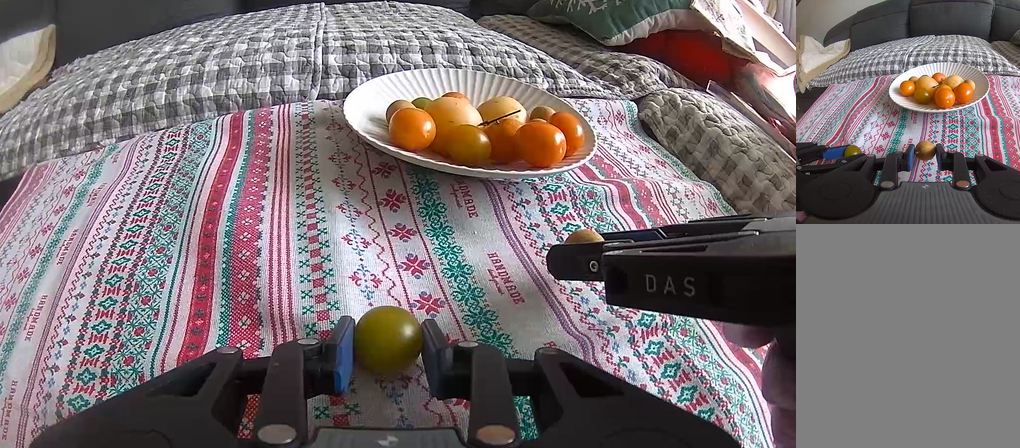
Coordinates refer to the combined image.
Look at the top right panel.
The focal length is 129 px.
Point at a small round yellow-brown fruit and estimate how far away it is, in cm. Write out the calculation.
Location: (925, 150)
Edges: (925, 140), (925, 160)
Apparent span = 160 - 140 = 20 px
Actual span ≈ 2.1 cm
Distance from the camera = focal length × actual span / apparent span = 129 × 2.1 / 20 = 13.5 cm
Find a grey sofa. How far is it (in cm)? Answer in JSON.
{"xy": [951, 17], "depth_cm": 60.4}
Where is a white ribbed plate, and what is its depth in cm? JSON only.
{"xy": [962, 69], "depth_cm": 29.8}
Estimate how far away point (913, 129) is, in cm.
21.9
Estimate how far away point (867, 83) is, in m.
0.379
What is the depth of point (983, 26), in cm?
57.8
